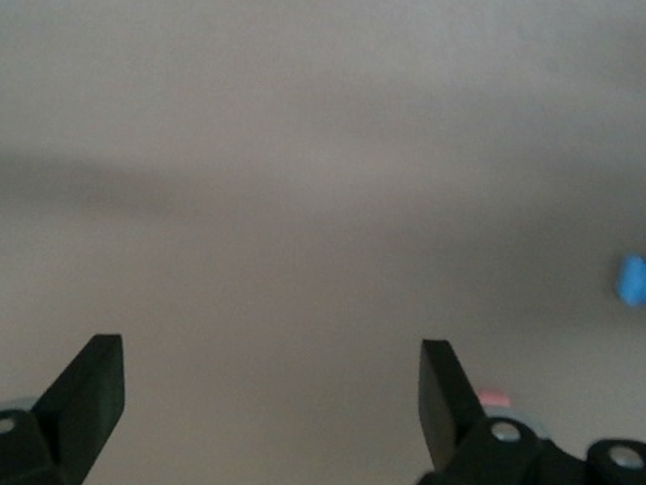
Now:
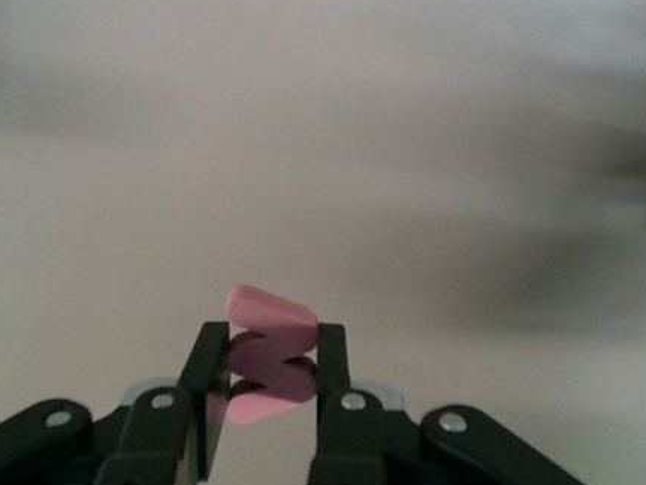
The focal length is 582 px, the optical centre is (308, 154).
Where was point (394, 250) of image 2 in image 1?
[334, 336]
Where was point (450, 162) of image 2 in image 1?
[394, 230]
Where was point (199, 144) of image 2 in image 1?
[99, 217]
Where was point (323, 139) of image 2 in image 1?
[247, 208]
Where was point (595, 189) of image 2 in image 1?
[554, 256]
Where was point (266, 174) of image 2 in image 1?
[181, 251]
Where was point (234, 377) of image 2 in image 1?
moved
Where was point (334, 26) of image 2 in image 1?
[255, 77]
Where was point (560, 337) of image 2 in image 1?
hidden
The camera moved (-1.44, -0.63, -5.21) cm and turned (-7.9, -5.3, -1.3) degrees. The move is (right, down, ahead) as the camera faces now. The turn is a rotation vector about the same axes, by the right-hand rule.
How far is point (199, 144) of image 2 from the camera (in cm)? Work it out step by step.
Same point in image 1: (99, 217)
Lens distortion: small
Without the rotation = (99, 217) rotated by (7.9, 5.3, 1.3) degrees = (158, 132)
Parallax in x = 158 - 199 = -41 px
Pixels from centre = 158 - 308 = -150 px
Depth = (focal length * move right - pixels from centre * move ahead) / parallax = (582 * (-1.44) - (-150) * (-5.21)) / (-41) = (-838.08 - 781.5) / (-41) = -1619.58 / (-41) = 39.5 cm
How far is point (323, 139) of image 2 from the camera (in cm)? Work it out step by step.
Same point in image 1: (247, 208)
Lens distortion: small
Without the rotation = (247, 208) rotated by (7.9, 5.3, 1.3) degrees = (301, 127)
Parallax in x = 301 - 323 = -22 px
Pixels from centre = 301 - 308 = -7 px
Depth = (focal length * move right - pixels from centre * move ahead) / parallax = (582 * (-1.44) - (-7) * (-5.21)) / (-22) = (-838.08 - 36.47) / (-22) = -874.55 / (-22) = 39.8 cm
